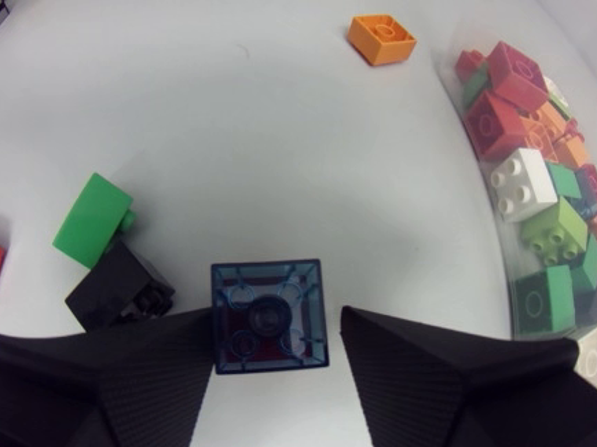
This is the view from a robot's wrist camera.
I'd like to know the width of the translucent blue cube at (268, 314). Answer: 3.3 centimetres
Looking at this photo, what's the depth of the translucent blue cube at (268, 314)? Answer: 9.1 centimetres
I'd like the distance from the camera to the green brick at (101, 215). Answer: 10.0 centimetres
